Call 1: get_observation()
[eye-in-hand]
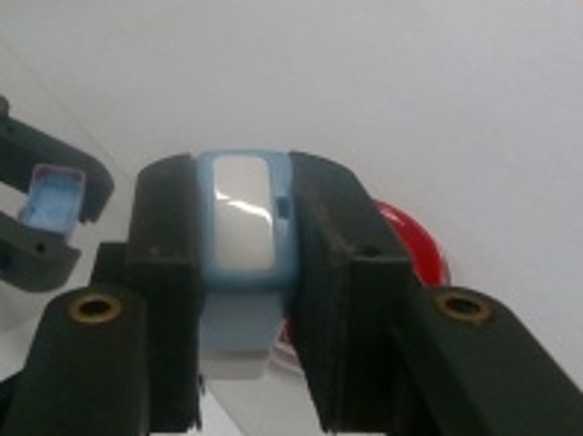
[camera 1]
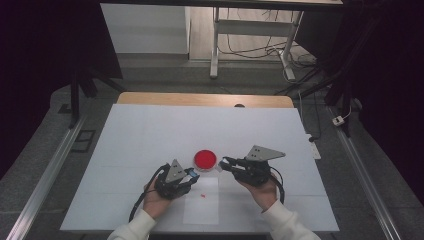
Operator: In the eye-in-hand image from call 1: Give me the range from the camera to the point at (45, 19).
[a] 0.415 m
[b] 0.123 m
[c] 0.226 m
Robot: [a] 0.415 m
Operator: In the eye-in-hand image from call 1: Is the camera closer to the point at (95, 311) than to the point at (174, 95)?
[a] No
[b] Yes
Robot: [b] Yes
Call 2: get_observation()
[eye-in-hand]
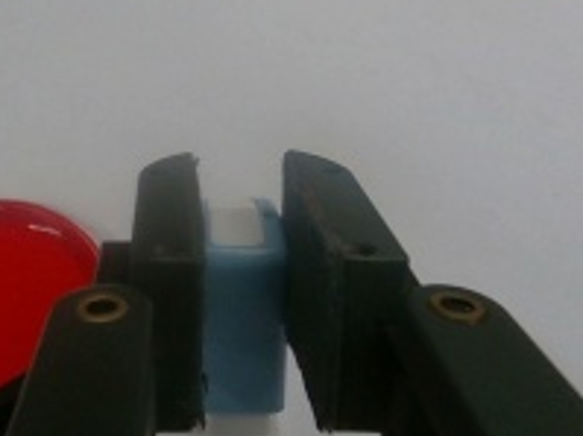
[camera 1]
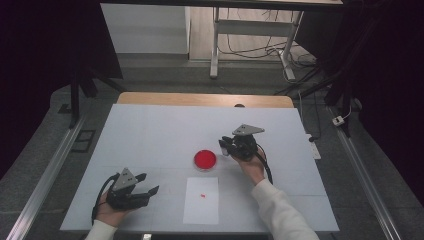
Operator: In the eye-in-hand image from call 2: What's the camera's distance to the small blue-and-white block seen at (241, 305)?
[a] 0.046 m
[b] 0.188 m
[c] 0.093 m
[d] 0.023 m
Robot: [c] 0.093 m
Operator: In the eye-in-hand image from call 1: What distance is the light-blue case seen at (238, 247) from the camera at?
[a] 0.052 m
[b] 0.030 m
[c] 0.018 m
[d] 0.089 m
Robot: [d] 0.089 m
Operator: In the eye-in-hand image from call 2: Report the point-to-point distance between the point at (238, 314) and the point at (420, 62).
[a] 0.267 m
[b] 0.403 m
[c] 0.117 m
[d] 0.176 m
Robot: [d] 0.176 m
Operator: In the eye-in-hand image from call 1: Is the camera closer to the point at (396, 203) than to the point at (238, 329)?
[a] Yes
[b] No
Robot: [b] No
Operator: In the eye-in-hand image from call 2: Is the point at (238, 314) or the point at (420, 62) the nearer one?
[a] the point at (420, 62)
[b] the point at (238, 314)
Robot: [b] the point at (238, 314)
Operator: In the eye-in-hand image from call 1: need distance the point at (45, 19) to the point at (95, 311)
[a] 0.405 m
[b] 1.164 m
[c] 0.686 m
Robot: [a] 0.405 m
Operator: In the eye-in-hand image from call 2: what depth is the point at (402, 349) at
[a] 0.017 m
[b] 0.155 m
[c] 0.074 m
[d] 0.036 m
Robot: [c] 0.074 m
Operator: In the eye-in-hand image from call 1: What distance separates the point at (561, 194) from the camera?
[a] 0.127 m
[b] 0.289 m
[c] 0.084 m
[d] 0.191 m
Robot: [b] 0.289 m
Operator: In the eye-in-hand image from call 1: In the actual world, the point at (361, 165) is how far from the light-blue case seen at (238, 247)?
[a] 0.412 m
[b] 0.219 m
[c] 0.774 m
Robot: [b] 0.219 m
